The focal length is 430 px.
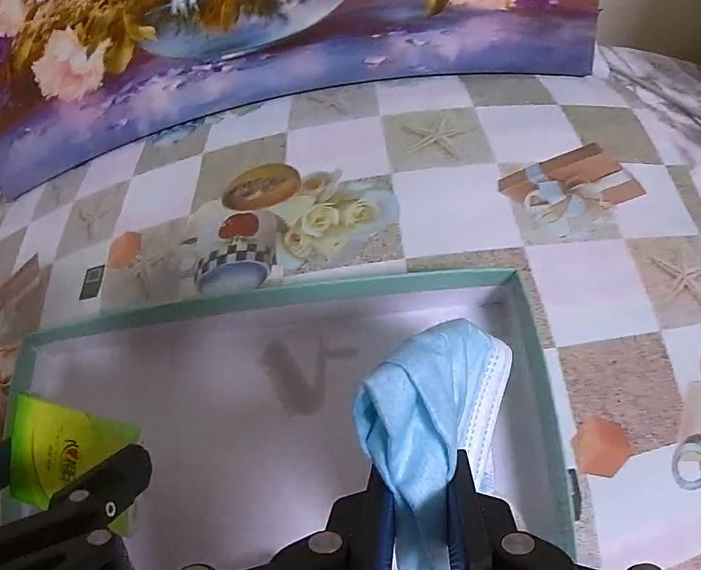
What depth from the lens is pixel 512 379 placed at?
18.1 cm

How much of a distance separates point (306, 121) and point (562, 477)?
0.280 m

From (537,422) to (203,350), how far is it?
169mm

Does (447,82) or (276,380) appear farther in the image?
(447,82)

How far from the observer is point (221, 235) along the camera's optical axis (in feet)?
0.844

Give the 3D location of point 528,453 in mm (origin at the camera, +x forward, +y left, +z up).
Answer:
(162, -76, -73)

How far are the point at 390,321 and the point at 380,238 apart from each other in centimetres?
5.2

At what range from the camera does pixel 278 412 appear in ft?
0.637

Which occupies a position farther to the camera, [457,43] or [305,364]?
[457,43]

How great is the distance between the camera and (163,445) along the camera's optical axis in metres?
0.194

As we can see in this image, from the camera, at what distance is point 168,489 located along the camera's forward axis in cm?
18.2

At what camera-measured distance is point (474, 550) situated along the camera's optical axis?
6.4 centimetres

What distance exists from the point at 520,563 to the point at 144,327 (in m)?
0.214

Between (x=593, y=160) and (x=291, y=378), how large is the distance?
0.237m

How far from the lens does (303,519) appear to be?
0.548 ft

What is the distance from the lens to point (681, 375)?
6.69 inches

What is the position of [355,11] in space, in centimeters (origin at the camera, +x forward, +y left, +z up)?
(27.7, 0.5, 21.0)

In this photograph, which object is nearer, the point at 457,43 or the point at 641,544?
the point at 641,544

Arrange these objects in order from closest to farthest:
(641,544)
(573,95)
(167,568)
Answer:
(641,544) → (167,568) → (573,95)

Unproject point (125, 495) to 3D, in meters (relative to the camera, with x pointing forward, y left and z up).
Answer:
(0.123, 0.084, -0.070)

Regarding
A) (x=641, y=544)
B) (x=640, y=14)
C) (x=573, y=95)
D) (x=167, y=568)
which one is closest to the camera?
(x=641, y=544)

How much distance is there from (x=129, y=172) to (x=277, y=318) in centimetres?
21.5

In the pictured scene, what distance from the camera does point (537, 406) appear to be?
0.162m
